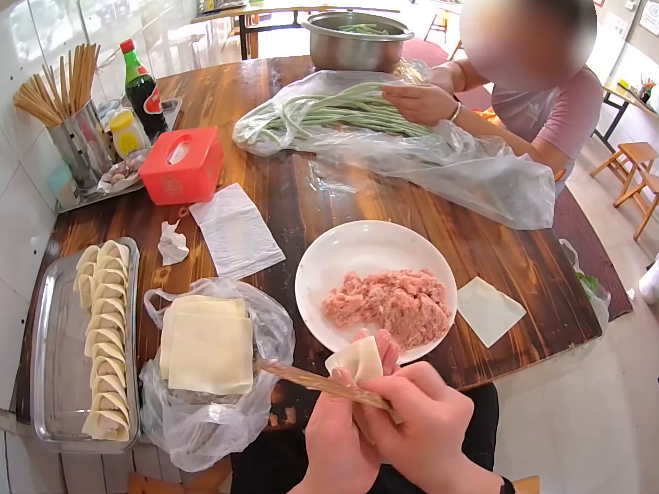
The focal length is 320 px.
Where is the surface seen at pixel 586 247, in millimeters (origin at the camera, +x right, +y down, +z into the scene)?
(1476, -33, 1413)

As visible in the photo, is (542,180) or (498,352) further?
(542,180)

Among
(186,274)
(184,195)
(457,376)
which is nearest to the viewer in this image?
(457,376)

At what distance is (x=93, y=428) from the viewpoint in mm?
253

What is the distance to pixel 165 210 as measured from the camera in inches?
18.99

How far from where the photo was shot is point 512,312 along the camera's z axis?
0.390 m

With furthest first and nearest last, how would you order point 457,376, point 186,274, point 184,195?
1. point 184,195
2. point 186,274
3. point 457,376

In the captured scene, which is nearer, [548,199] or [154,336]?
[154,336]

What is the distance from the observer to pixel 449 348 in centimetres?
36.3

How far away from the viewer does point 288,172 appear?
0.542 m

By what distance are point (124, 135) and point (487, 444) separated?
94.6 centimetres

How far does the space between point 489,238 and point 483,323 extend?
15.7 centimetres

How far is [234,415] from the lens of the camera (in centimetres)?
23.2

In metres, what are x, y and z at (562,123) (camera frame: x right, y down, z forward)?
(0.479, -0.274, 0.502)

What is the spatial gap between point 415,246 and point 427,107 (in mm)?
290

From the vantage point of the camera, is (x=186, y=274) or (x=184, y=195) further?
(x=184, y=195)

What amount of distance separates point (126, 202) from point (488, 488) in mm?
679

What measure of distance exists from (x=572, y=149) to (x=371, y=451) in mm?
685

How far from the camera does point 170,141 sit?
47.7 cm

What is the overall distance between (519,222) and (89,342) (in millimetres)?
664

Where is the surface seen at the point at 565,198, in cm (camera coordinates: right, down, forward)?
(153.3, -35.9, 166.5)

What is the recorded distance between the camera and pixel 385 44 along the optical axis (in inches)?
28.19

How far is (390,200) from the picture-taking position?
1.671ft
